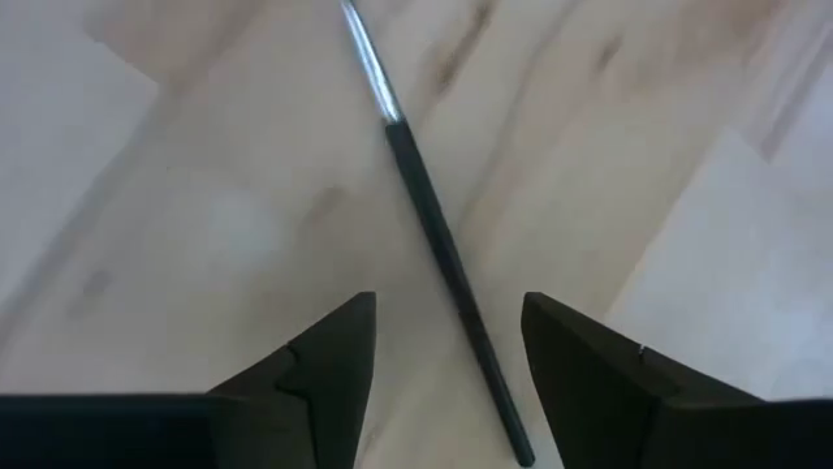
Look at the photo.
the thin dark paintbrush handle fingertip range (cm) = 5
